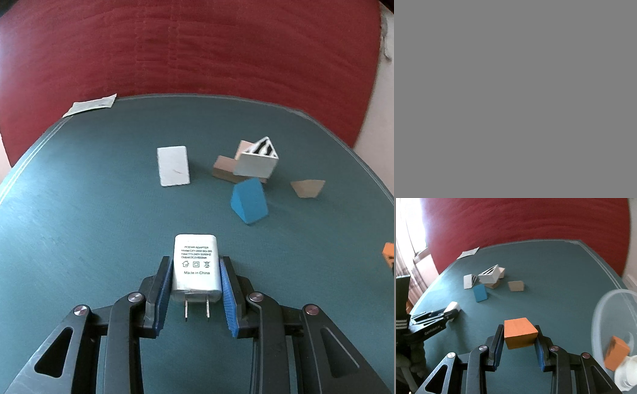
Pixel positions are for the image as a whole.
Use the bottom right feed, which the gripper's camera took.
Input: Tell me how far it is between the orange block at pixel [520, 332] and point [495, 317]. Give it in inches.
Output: Estimated: 4.7 in.
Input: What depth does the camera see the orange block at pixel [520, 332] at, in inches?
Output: I'd say 4.0 in.
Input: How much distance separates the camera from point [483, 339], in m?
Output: Around 0.178 m.
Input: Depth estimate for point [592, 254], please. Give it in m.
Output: Estimated at 0.344 m.
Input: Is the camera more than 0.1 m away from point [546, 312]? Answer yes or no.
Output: yes
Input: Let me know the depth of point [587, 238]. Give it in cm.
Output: Maybe 49.2 cm.
